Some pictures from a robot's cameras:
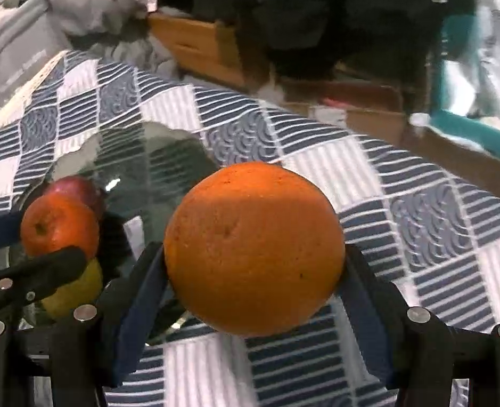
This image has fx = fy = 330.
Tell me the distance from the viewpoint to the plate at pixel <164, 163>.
13.6 in

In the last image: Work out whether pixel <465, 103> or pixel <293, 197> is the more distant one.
pixel <465, 103>

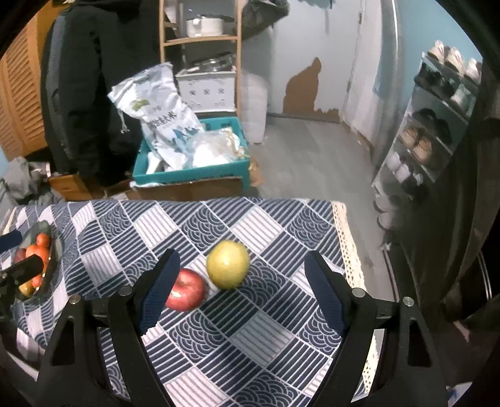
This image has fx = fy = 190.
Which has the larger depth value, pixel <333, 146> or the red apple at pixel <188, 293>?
pixel <333, 146>

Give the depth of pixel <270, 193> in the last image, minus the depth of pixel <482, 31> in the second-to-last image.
25.0 in

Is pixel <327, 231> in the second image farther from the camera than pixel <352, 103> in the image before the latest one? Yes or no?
no

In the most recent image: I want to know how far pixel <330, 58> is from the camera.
43.0 in

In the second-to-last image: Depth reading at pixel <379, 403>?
8.1 in

